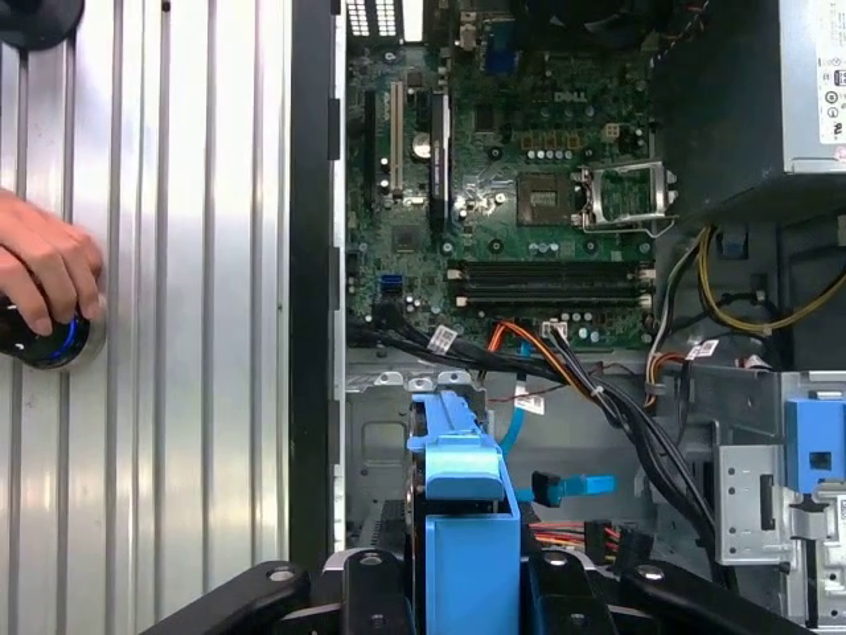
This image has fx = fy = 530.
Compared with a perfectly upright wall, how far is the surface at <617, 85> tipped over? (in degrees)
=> 88
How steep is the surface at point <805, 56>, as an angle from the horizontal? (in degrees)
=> 1
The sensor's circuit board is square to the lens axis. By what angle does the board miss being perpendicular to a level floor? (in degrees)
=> 87
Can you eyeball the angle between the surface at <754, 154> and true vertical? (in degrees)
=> 1
